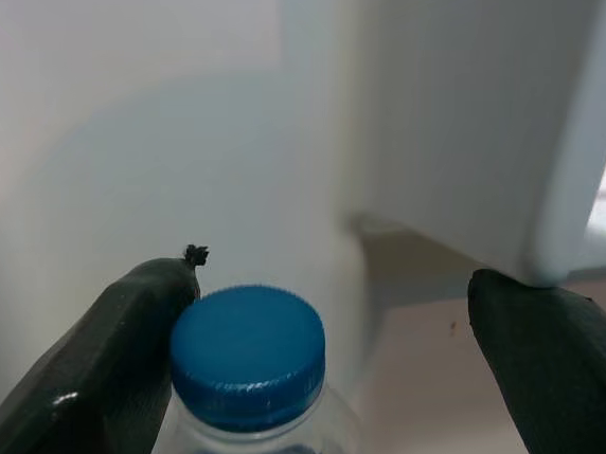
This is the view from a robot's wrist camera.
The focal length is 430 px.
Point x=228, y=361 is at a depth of 71 mm.
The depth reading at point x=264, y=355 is 71 mm.
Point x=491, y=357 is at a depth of 84 mm.
